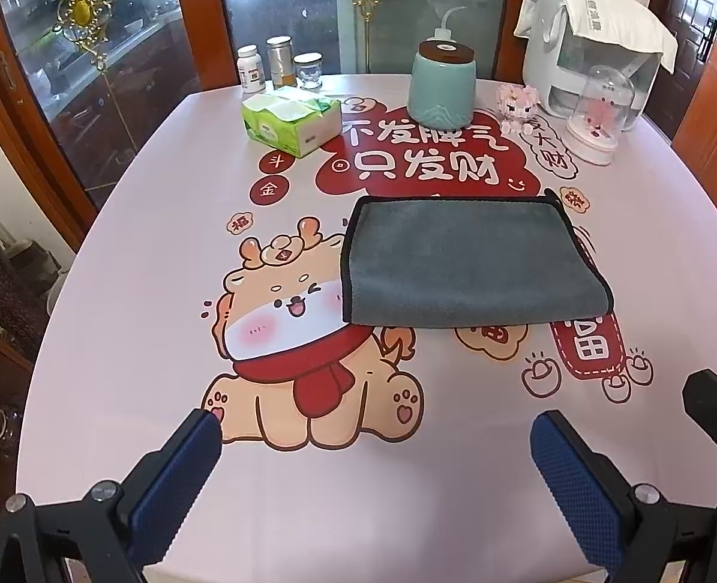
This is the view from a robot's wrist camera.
### Which of the spot at pixel <91, 293> and the spot at pixel <112, 415> is at the front, depth-wise?
The spot at pixel <112, 415>.

### Estimate depth: the spot at pixel <435, 251>. [mm]
406mm.

### Along the viewing direction, how far away is the spot at pixel <77, 453>? [mm]
292mm.

### depth of the spot at pixel <320, 280>
[mm]
403mm.

### How far back from the lens is the spot at pixel <92, 331>? [mm]
378mm.

### What's the depth of the spot at pixel <305, 69> in this frame? [mm]
654mm.

### So how far is the spot at pixel <91, 293> from the spot at pixel <305, 69>? [mm]
574mm.

### Measure the spot at pixel <112, 415> to the spot at pixel <92, 331>, straight line. [mm]
125mm.

